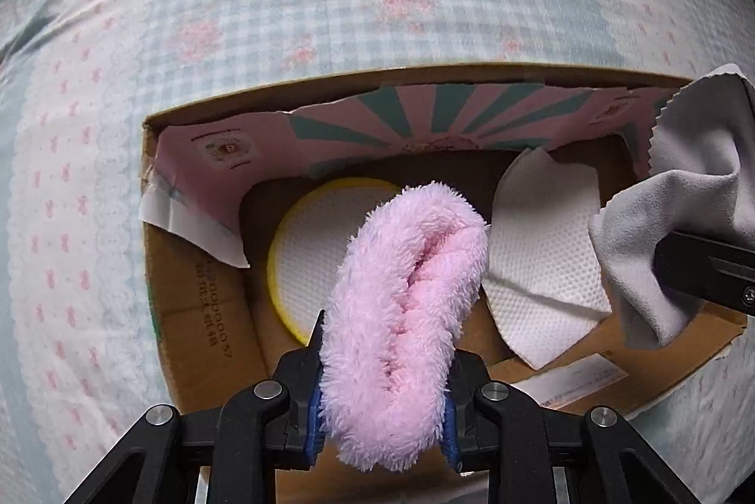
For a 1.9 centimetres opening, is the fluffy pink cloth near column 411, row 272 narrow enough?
no
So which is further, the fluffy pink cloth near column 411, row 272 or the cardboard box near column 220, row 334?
The cardboard box is more distant.
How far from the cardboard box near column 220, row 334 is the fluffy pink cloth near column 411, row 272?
I'd say 122 millimetres.
